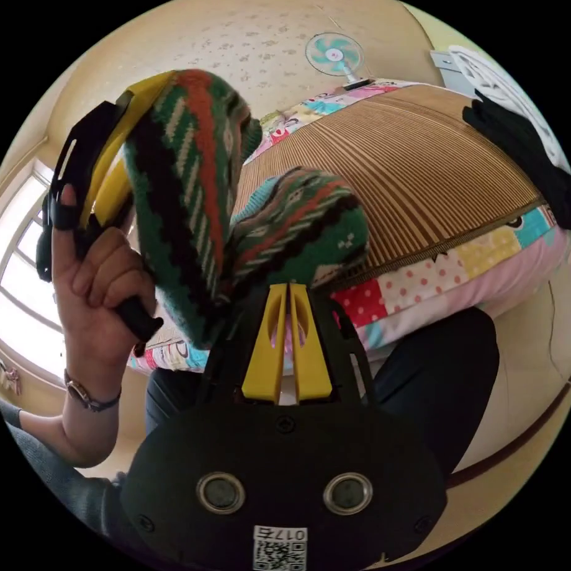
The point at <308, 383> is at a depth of 6.1 centimetres.
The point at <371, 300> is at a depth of 22.9 centimetres.
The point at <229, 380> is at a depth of 6.1 centimetres.
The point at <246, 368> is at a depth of 6.6 centimetres.
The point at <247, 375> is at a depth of 6.4 centimetres.
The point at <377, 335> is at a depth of 21.5 centimetres.
